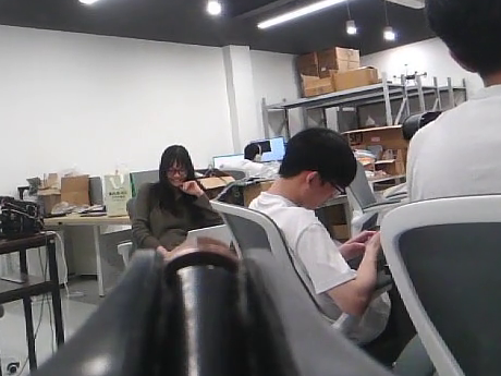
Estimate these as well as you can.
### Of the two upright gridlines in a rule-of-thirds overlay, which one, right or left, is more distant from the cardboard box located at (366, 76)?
Left

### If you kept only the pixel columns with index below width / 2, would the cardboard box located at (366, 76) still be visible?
No

